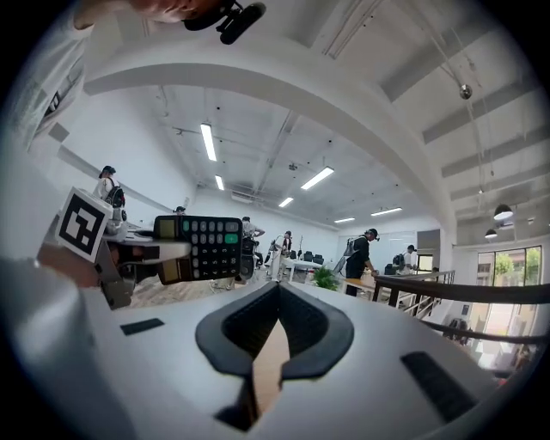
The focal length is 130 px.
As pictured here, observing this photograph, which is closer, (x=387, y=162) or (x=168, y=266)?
(x=168, y=266)

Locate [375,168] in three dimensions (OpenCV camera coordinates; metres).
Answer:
(2.768, -1.449, 3.077)

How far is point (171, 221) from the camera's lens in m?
0.169

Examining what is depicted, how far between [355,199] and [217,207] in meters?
6.090

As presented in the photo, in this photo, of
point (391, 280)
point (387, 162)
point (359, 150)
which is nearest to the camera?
point (391, 280)

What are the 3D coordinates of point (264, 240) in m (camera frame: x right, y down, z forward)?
(-0.629, 0.975, 5.787)

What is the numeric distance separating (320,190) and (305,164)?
1671 millimetres

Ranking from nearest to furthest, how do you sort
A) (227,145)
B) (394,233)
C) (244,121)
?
(244,121) → (227,145) → (394,233)

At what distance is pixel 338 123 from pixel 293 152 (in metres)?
2.649

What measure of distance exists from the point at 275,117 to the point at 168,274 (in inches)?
115.35

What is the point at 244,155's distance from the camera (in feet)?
11.567

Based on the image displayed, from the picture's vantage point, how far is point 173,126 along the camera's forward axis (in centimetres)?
241.5

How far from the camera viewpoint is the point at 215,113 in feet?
7.127

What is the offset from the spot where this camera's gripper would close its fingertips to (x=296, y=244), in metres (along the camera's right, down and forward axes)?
(0.853, 1.176, 5.951)

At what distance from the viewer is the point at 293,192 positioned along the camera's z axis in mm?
5739

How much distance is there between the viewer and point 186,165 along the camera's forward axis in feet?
13.171

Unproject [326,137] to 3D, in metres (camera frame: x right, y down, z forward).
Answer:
(1.109, -1.871, 2.632)

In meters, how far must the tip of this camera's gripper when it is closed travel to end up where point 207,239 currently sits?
0.143

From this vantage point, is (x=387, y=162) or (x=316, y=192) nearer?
(x=387, y=162)

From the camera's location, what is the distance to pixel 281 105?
0.848 meters

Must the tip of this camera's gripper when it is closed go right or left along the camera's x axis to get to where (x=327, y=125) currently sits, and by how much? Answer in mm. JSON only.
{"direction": "right", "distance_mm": 435}

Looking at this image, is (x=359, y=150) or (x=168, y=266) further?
(x=359, y=150)

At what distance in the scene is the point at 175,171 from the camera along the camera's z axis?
3.540 meters

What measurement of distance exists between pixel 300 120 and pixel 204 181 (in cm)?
478.1

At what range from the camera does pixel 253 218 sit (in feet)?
19.103

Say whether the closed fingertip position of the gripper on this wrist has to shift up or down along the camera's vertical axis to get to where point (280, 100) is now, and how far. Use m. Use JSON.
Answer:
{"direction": "up", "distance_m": 0.975}

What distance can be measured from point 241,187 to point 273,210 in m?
1.811
